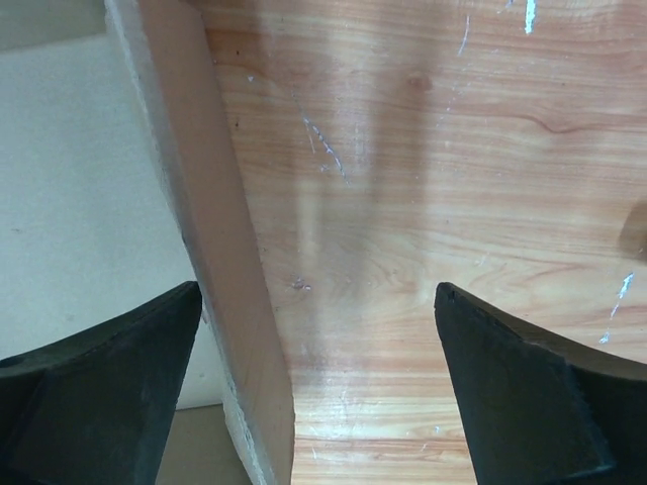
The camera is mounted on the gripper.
Query: What's the camera's distance to the point at (539, 49)?
Result: 15 cm
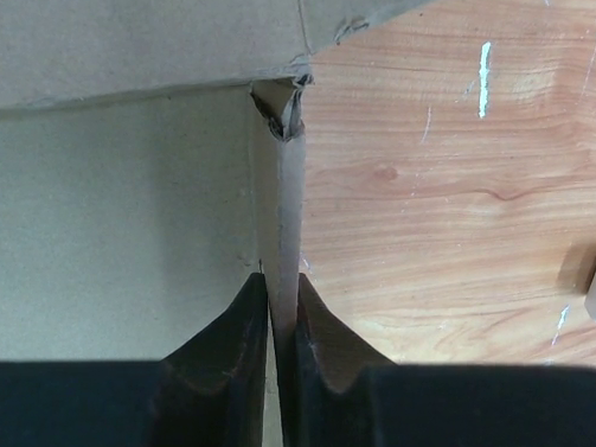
Query: What's the camera's distance to the point at (24, 33)?
Result: 11 cm
